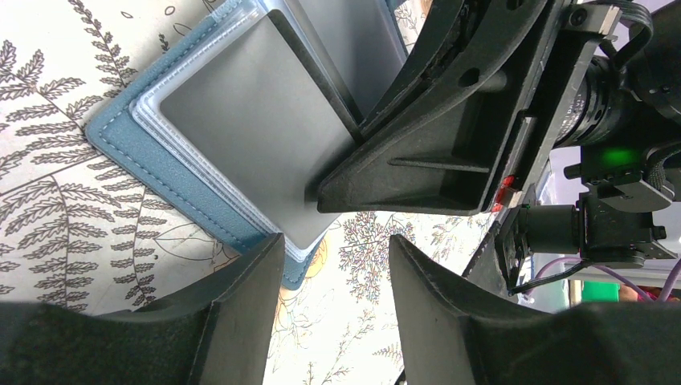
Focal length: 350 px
If the fingertips moved straight toward the blue card holder @ (116, 135) and could travel 50 millimeters, would they fall short of it? Answer: Yes.
Moving left or right — which one takes the gripper away from the grey leaf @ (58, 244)? Answer: Right.
Relative to the photo, should the grey leaf be pushed down or up so it arrives at the blue card holder @ (116, 135)? Answer: Up.
